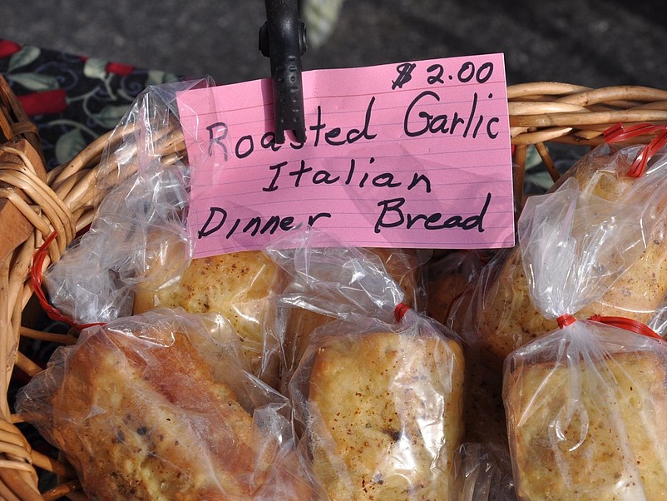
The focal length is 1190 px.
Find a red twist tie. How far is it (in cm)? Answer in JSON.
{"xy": [41, 293], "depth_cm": 46.2}
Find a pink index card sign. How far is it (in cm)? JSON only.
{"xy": [355, 159], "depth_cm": 49.1}
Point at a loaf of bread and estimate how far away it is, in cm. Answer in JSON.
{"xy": [170, 443], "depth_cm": 42.8}
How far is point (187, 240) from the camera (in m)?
0.49
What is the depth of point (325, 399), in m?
0.44
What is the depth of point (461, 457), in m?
0.45
